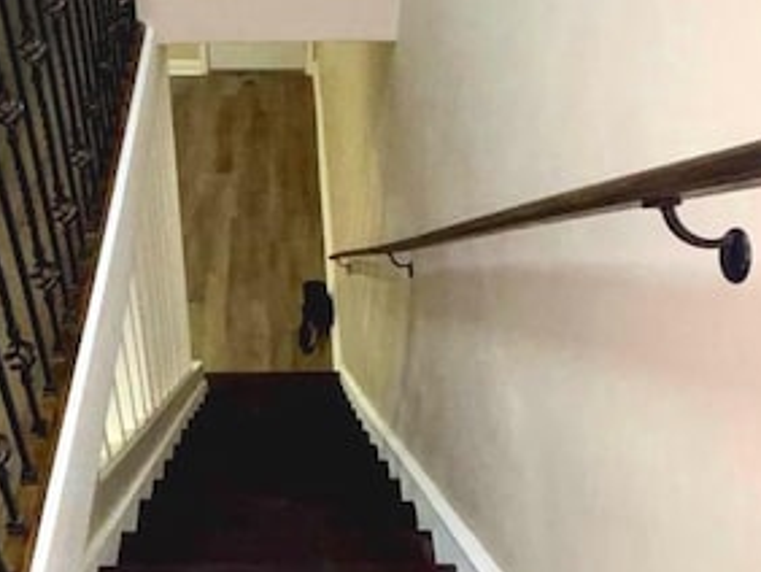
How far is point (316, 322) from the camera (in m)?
4.990
